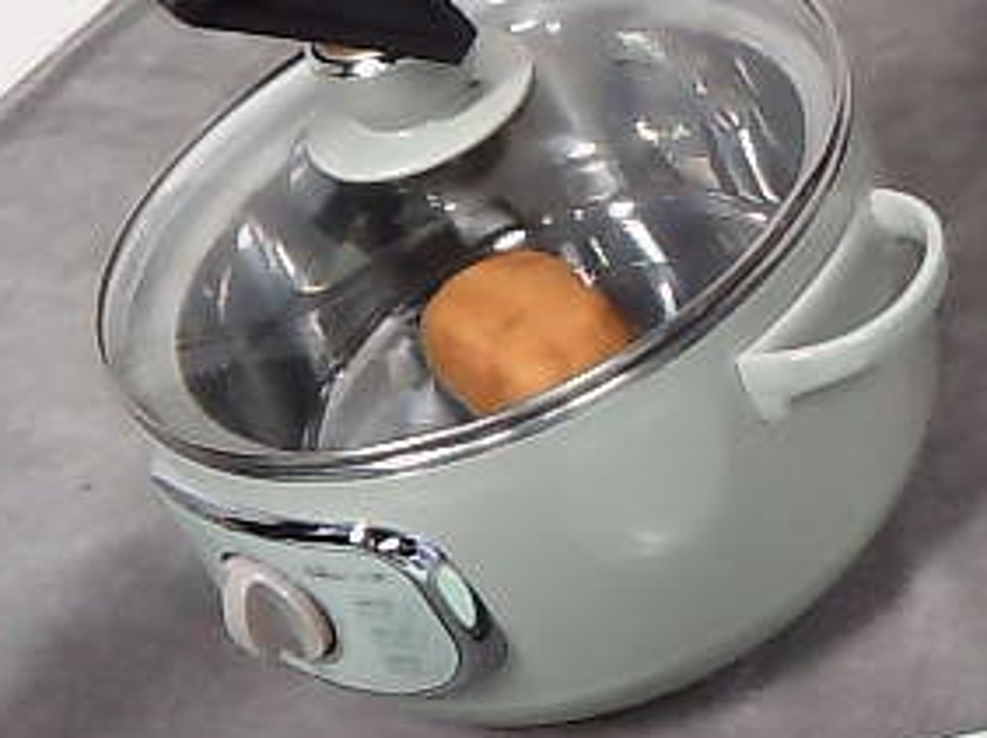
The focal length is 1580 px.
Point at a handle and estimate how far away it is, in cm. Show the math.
Location: (775, 372)
Edge pixels: (768, 421), (933, 213)
Size in the image = √((933 − 768)² + (421 − 213)²) = 265 px
Physical size ≈ 7.2 cm
Distance = focal length × physical size / size in the image = 1580 × 7.2 / 265 = 42.9 cm
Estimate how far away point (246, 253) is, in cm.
52.2
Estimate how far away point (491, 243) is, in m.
0.561
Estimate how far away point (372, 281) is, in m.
0.543
